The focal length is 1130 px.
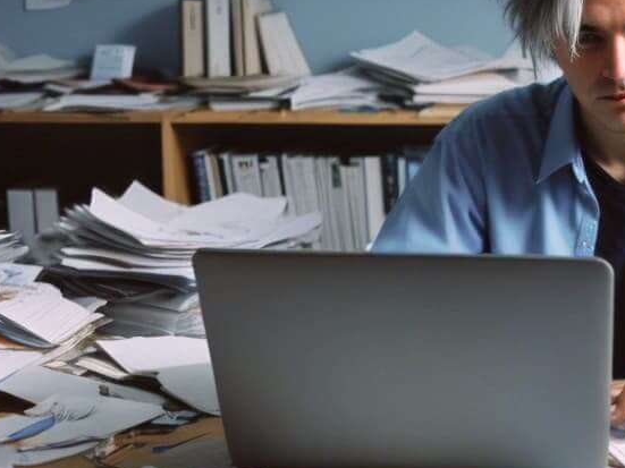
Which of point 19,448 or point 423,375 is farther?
point 19,448

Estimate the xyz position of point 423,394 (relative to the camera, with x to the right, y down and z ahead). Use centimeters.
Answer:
(10, 14, 100)

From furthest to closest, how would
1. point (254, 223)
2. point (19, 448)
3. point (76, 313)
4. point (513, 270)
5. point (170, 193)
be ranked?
point (170, 193)
point (254, 223)
point (76, 313)
point (19, 448)
point (513, 270)

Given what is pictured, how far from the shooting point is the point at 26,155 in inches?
135

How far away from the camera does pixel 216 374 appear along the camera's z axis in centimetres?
105

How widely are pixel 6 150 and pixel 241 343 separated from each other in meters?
2.56

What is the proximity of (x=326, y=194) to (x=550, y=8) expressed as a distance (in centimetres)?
149

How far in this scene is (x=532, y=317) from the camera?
37.1 inches

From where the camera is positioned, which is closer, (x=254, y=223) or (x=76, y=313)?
(x=76, y=313)

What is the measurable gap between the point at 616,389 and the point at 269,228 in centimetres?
87

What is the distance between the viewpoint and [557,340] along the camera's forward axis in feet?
3.10

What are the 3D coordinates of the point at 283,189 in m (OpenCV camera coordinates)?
(-0.07, -0.11, 2.94)

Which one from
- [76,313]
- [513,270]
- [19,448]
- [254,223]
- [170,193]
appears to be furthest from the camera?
[170,193]

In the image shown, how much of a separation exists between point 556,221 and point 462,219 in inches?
5.5

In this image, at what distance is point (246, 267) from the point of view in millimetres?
993

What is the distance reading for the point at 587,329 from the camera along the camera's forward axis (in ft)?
3.07

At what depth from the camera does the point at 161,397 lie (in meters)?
1.35

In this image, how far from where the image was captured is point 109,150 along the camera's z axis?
3.36 meters

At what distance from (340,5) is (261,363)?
7.21 feet

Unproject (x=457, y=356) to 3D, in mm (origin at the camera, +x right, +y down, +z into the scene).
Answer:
(124, 105, 972)

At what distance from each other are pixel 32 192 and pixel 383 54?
1012mm

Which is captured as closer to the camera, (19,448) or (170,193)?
(19,448)

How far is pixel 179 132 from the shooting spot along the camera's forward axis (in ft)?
9.63
